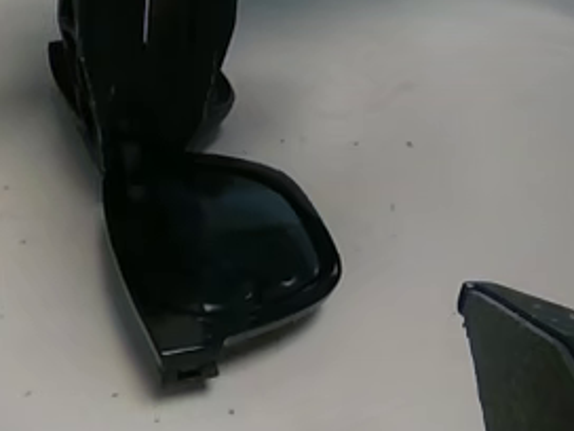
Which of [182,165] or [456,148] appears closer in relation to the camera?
[182,165]

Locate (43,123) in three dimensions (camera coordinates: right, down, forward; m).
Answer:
(-0.077, -0.029, 0.254)

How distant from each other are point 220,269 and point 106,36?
6.5cm

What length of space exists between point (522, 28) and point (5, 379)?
0.218m

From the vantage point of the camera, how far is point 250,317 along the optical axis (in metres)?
0.182

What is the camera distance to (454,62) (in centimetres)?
28.9

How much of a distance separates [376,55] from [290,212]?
0.339 ft

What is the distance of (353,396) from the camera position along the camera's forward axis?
0.601ft

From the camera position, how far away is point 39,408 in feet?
0.573

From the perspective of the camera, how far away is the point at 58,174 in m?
0.235

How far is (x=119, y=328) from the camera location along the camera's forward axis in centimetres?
19.4

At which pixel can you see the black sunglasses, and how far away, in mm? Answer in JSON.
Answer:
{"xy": [224, 239], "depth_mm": 196}

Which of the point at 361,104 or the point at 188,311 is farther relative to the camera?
the point at 361,104

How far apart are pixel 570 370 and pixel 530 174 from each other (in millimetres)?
155

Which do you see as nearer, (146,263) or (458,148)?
(146,263)

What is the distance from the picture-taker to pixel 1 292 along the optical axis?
19.9 centimetres

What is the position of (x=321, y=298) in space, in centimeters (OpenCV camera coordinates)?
(0.7, 1.9, 19.1)

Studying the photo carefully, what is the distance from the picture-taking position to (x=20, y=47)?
28.8 cm
